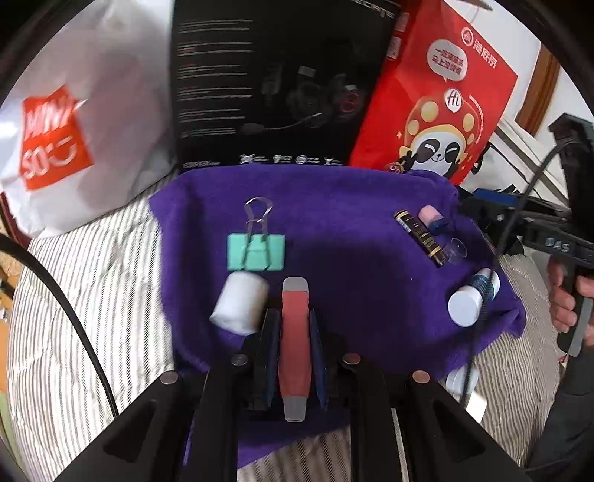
From where this photo was taken, how far away is point 160,140? Answer: 187 millimeters
The white cap seen at 240,304 vs the purple towel seen at 342,223: is the first one farther from the camera? (Y/N) Answer: N
Does the red tube seen at 294,345 appear deeper in the image than point 350,122? (Y/N) Answer: N
Looking at this photo, is point 201,302 or point 216,368 farther from where the picture was taken? Answer: point 201,302
